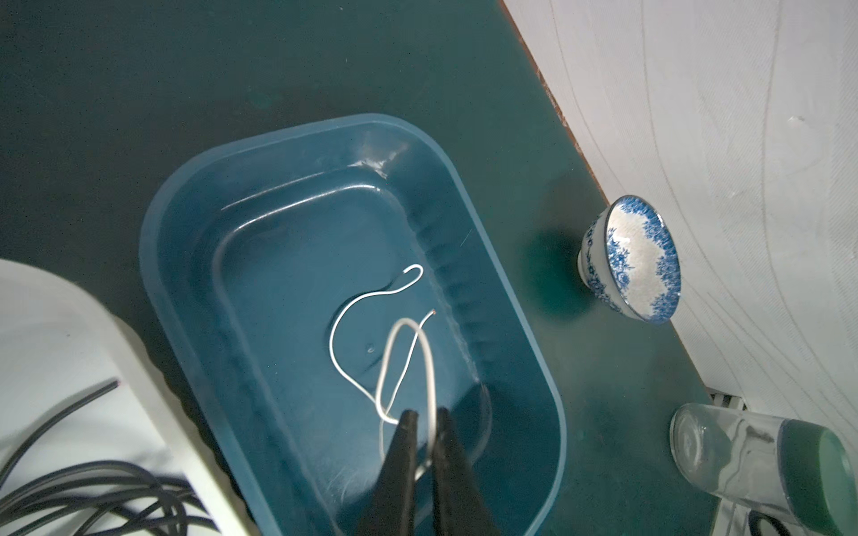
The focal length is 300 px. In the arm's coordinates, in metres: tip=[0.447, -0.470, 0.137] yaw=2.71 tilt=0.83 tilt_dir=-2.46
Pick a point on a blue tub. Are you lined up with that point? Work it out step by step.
Blue tub: pixel (524, 325)
Going straight down, the gripper lands at: (340, 386)
Offset right in the image ≈ 0.100 m
Offset up in the image ≈ 0.036 m
Image right, in the arm's axes = (cos(yaw), sin(yaw)) = (cos(2.71), sin(2.71)) = (-0.908, 0.418)
Image up, in the arm's axes = (-sin(yaw), cos(yaw)) = (-0.418, -0.908)
Move = offset right × image right + offset up × image up = 0.100 × (-0.908, 0.418) + 0.036 × (-0.418, -0.908) = (-0.106, 0.009) m
New position = tip + move = (0.447, -0.470) + (-0.106, 0.009) = (0.341, -0.461) m
Distance to move = √((-0.106)² + 0.009²) = 0.106 m
Lined up (within 0.02 m)? 0.106 ≥ 0.02, so no
